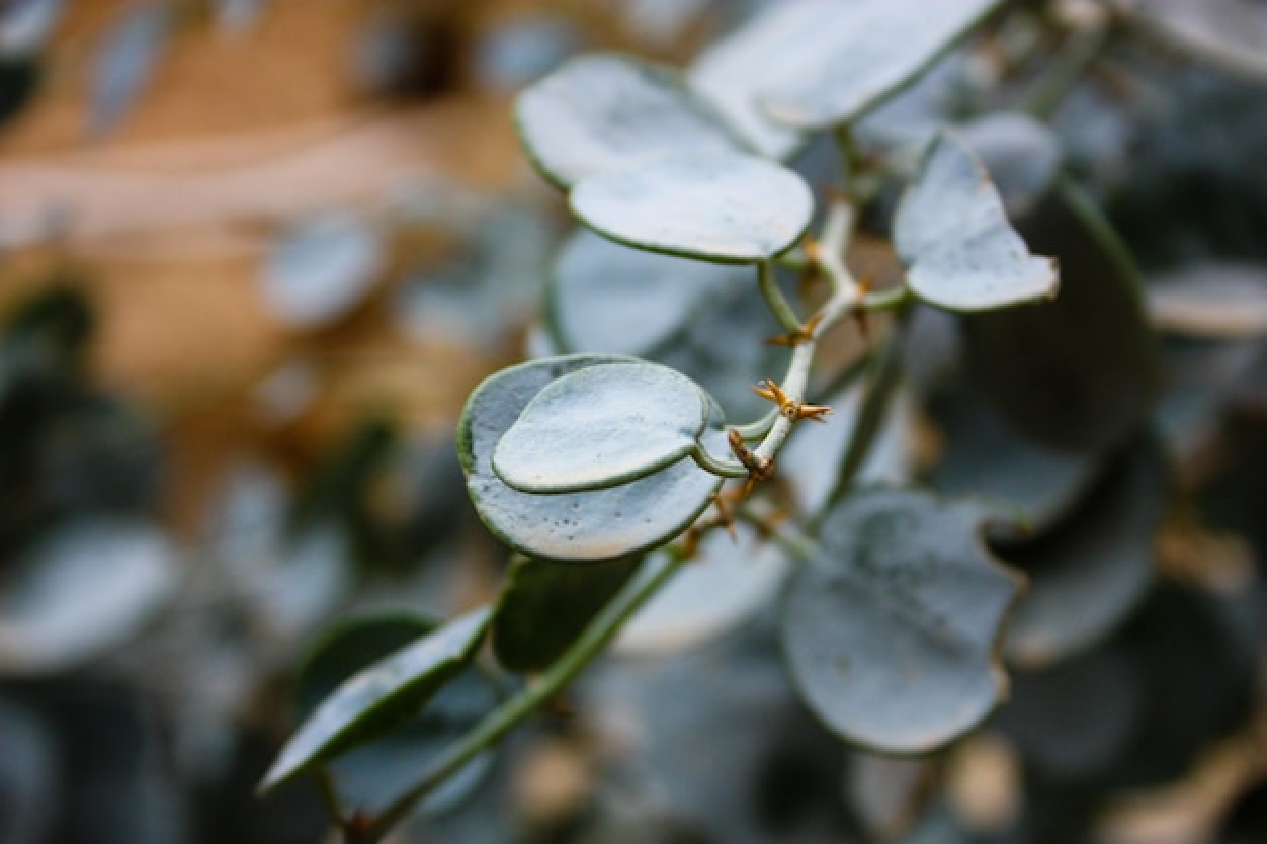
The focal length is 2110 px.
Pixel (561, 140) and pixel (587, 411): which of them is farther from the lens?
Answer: Pixel (561, 140).
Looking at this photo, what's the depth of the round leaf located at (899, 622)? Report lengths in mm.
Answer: 292 mm.
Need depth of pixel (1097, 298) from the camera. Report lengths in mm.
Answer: 321 mm.
